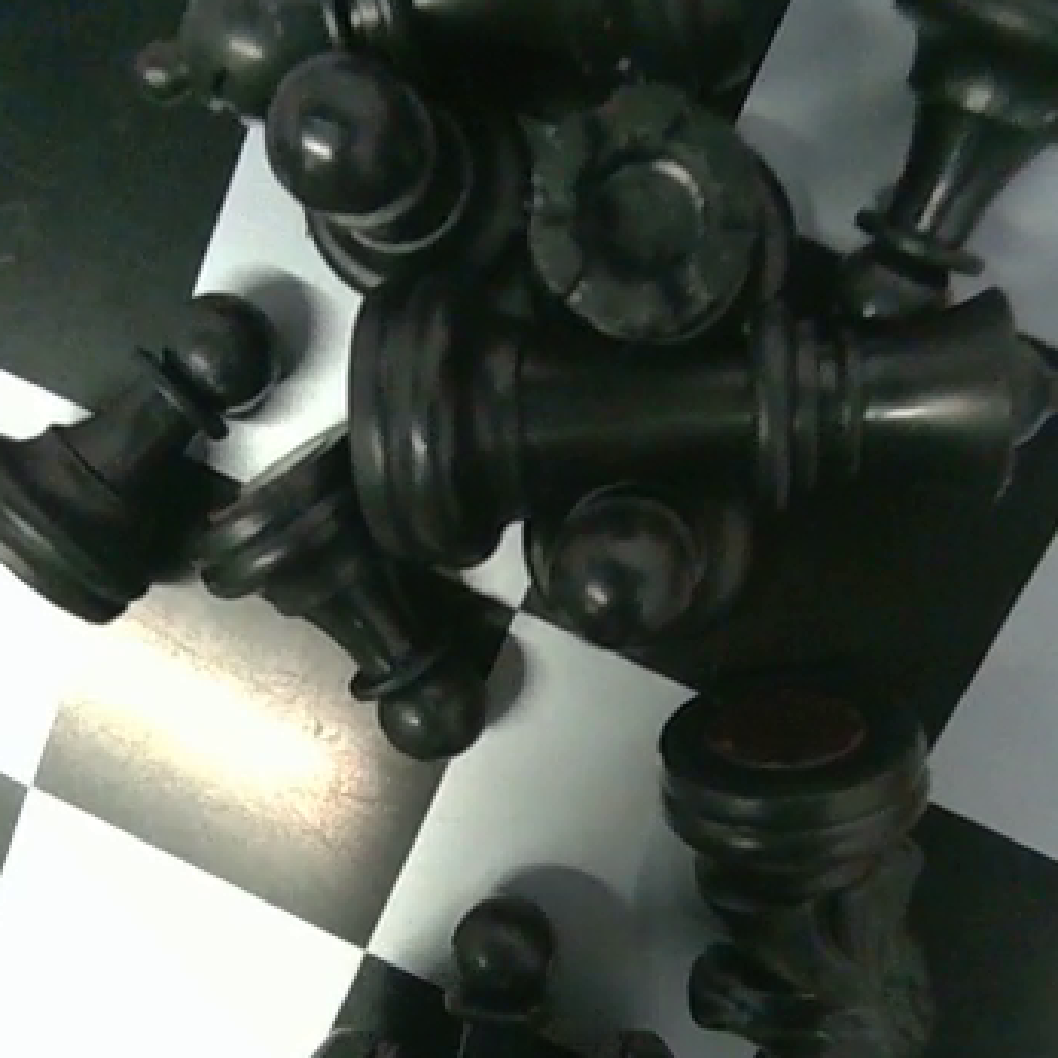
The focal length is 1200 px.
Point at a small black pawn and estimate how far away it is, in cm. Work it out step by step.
Position in the image: (68, 504)
Endpoints: (9, 565), (261, 313)
Span in pixels = √((261 - 9)² + (565 - 313)²) = 356 px
Real span ≈ 2.4 cm
Distance = focal length × real span / span in pixels = 1200 × 2.4 / 356 = 8.1 cm
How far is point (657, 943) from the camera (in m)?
0.093
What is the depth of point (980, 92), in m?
0.066
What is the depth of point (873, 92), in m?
0.077
